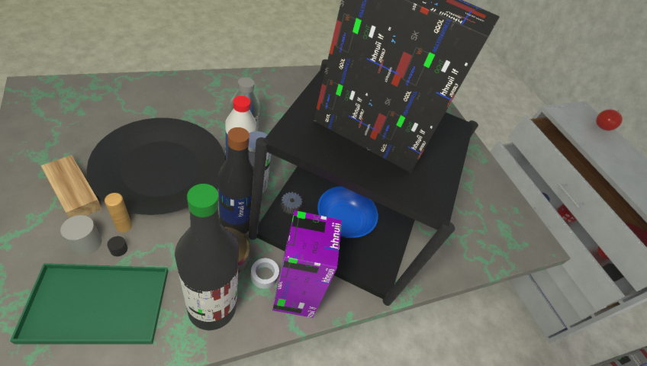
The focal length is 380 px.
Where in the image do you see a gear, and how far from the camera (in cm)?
(291, 203), 72.9 cm

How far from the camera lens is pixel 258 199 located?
1.999ft

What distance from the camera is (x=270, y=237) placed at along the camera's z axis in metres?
0.698

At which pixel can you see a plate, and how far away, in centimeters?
(155, 164), 76.4 centimeters

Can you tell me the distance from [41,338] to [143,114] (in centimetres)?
47.7

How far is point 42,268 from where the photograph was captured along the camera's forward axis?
1.939ft

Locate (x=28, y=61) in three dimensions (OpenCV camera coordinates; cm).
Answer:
(-164.2, -67.8, 214.2)

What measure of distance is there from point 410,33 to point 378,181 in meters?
0.189

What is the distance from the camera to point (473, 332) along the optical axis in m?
1.645

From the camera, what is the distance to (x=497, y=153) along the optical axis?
161.5 cm

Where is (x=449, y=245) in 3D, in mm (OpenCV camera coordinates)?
(257, 127, 783)

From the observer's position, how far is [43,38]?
2.282 meters

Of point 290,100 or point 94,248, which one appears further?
point 290,100

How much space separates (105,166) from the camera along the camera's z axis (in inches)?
28.69

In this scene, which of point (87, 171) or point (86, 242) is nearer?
point (86, 242)

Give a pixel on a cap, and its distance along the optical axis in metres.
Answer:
[117, 246], 0.627 metres

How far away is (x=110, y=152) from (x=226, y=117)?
25.4cm

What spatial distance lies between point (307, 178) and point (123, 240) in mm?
355

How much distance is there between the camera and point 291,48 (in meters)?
2.712

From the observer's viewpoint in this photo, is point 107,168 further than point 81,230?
Yes
